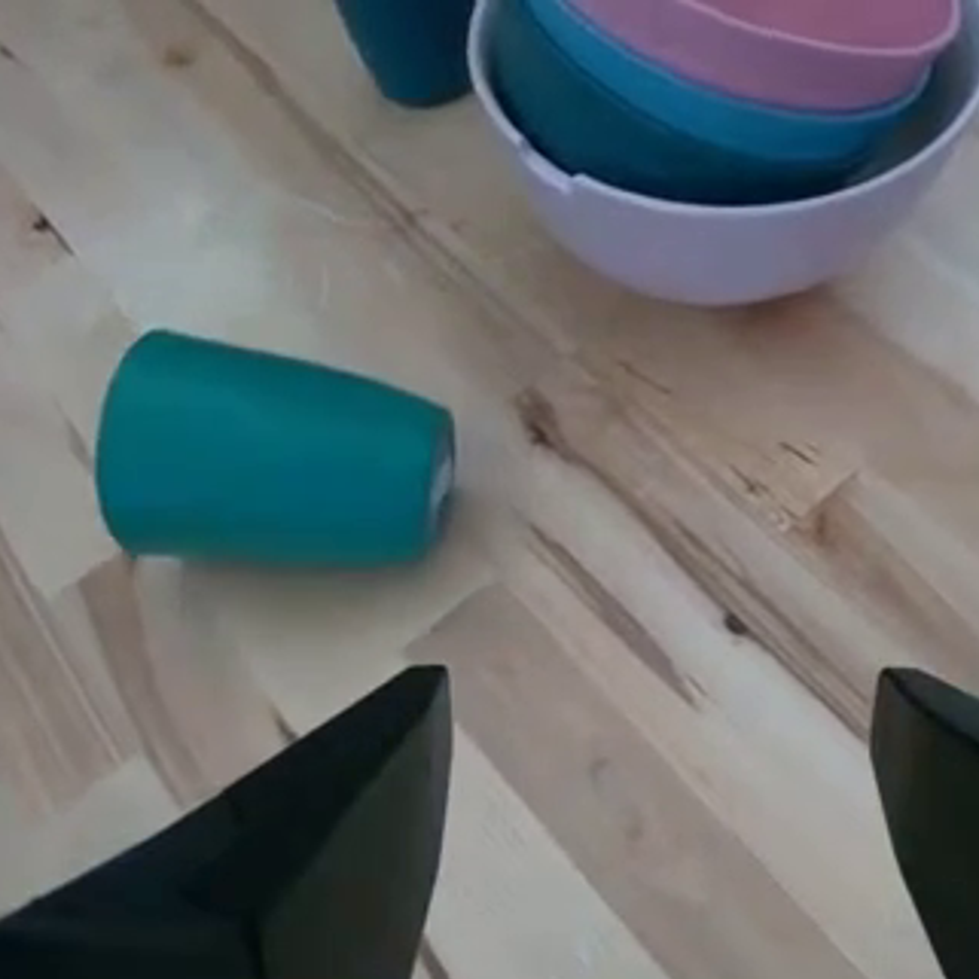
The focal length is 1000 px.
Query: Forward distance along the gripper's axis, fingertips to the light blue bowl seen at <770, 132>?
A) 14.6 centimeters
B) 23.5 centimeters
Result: B) 23.5 centimeters
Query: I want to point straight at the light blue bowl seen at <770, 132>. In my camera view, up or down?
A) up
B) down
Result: A) up
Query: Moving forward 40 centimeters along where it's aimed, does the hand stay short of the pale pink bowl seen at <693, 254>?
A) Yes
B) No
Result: B) No
